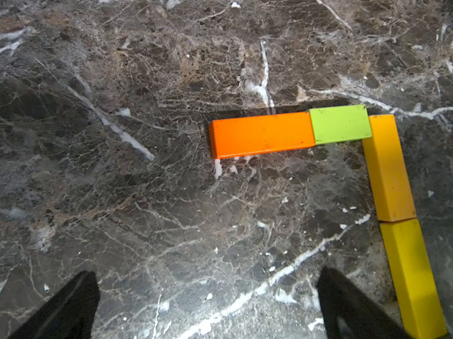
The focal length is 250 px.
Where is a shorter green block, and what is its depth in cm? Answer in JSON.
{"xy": [341, 124], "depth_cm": 22.4}
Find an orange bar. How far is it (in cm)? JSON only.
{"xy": [241, 136], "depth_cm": 20.2}
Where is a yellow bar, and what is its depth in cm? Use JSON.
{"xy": [420, 307], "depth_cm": 21.1}
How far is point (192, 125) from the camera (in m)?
0.21
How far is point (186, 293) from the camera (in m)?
0.19
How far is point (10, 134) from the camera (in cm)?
18.0
